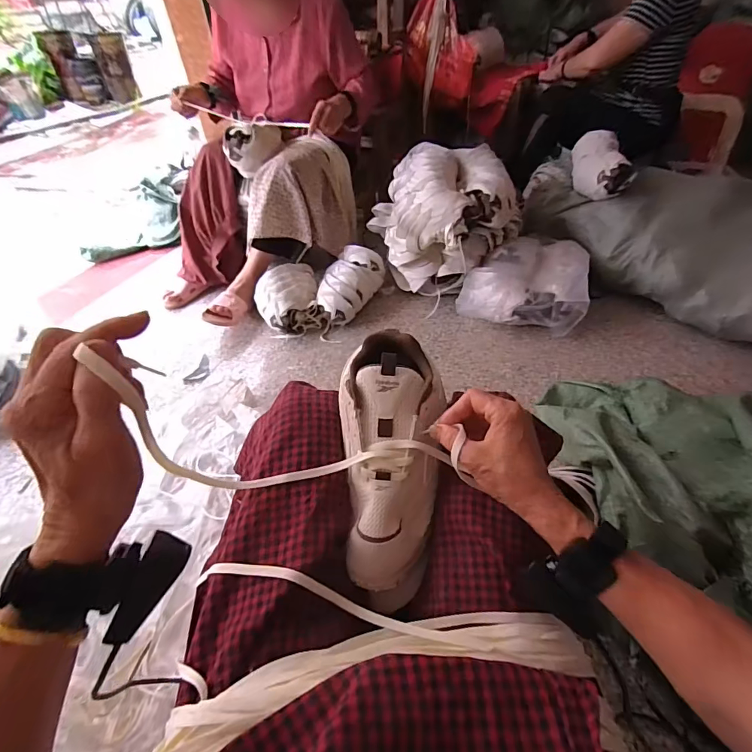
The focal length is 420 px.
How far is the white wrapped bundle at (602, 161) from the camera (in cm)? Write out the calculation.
Edge pixels: (601, 130), (601, 199)
True size ≈ 22.7 cm
Size in pixels = 199 - 130 = 69 px
Depth = focal length · true size / size in pixels = 420 · 22.7 / 69 = 138.2 cm
